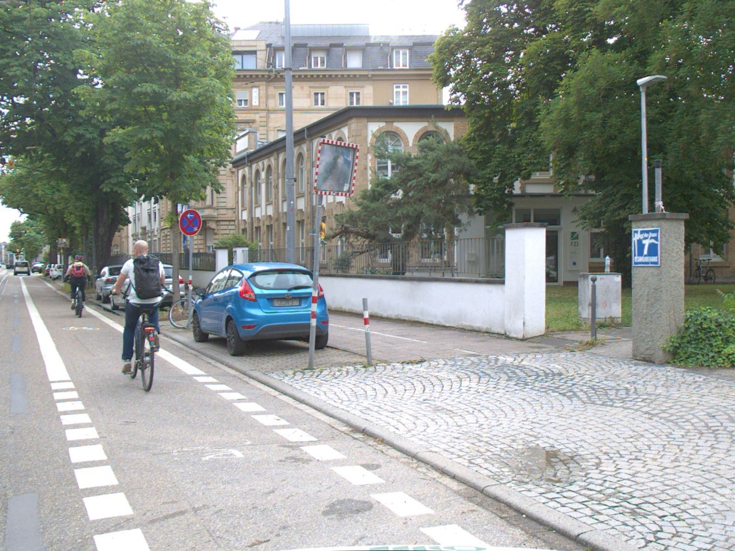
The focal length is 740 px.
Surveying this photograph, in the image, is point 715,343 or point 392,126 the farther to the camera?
point 392,126

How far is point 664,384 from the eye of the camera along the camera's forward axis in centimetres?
848

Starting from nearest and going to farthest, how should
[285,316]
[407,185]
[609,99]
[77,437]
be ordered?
[77,437] → [285,316] → [609,99] → [407,185]

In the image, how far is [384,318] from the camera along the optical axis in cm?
1766

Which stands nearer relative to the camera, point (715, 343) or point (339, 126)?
point (715, 343)

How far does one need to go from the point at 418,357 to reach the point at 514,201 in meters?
21.6

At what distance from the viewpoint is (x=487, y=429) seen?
7024 millimetres

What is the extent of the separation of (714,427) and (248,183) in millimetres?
44479

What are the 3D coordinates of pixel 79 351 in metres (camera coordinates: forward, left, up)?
(12.79, 4.90, -1.23)

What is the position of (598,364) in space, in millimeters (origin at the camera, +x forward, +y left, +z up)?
(9836, -3094, -1134)

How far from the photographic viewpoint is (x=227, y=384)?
9.61 metres

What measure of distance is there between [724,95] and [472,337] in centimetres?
816

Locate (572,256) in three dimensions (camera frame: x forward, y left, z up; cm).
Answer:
(3148, -877, 77)

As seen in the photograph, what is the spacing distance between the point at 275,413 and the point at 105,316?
53.8 feet

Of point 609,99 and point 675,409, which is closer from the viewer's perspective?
point 675,409

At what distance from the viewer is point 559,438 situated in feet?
21.9

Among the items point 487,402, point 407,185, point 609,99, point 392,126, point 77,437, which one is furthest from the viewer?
point 392,126

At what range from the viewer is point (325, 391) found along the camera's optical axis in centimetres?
889

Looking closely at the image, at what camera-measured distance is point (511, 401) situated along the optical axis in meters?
8.11

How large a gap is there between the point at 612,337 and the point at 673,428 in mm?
5670

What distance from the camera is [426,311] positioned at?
16.0 m

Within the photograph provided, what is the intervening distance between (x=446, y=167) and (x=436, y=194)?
99cm

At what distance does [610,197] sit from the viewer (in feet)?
71.3
